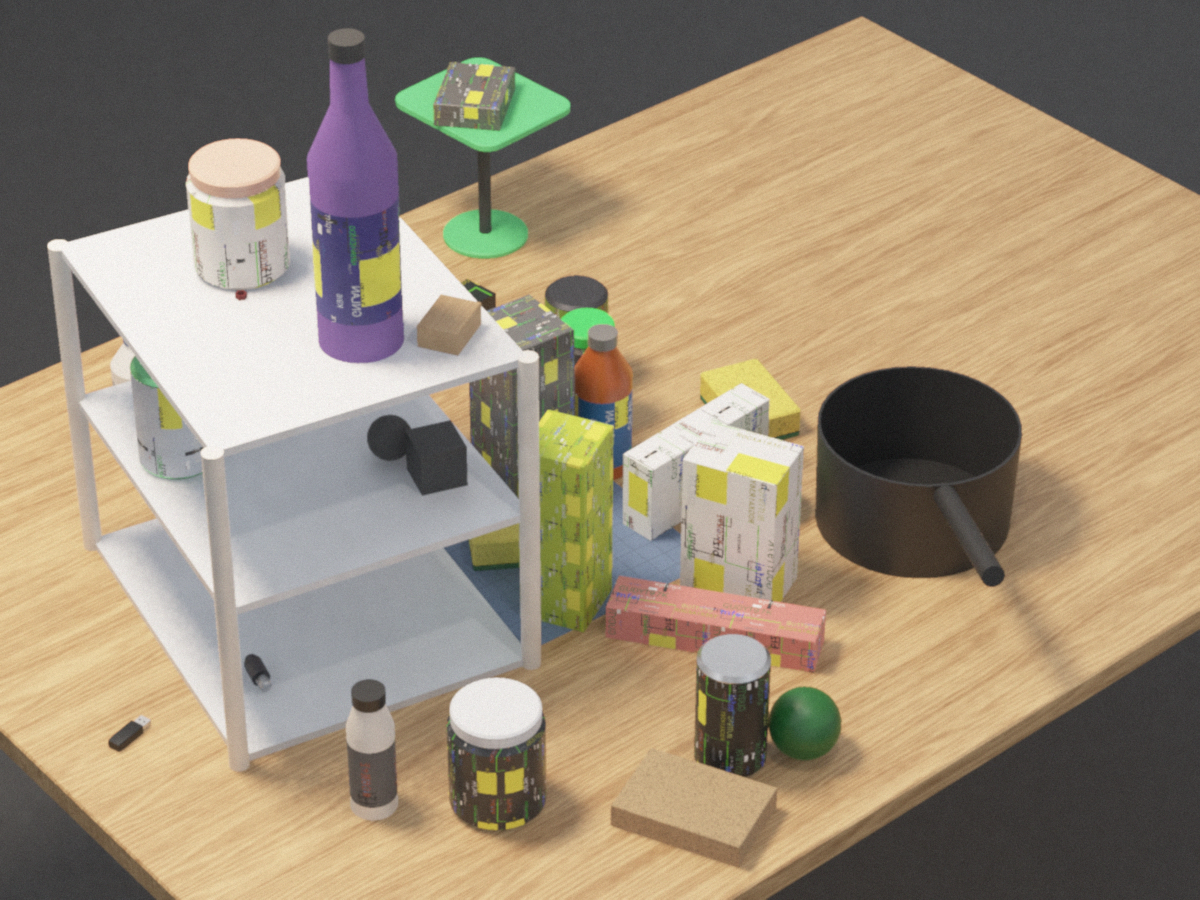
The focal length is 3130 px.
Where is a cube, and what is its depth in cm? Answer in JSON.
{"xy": [436, 457], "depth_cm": 283.5}
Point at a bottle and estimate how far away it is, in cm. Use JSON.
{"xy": [371, 752], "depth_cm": 272.2}
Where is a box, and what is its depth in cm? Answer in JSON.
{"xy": [694, 807], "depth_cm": 274.8}
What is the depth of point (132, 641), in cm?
296.6
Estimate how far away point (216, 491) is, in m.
2.632
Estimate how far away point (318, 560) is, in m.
2.778
